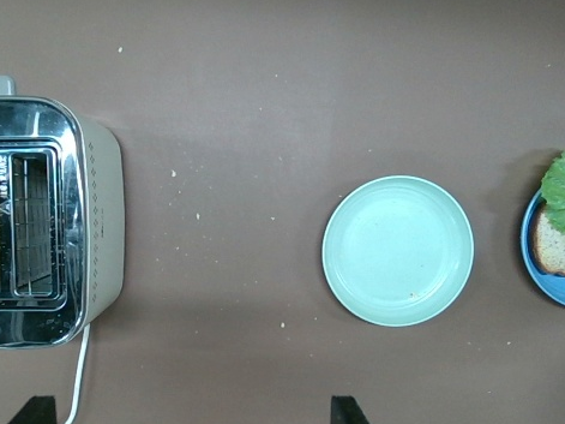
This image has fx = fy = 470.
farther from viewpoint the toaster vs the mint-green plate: The mint-green plate
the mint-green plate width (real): 19.8 cm
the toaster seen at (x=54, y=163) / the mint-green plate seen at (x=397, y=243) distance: 44.0 cm
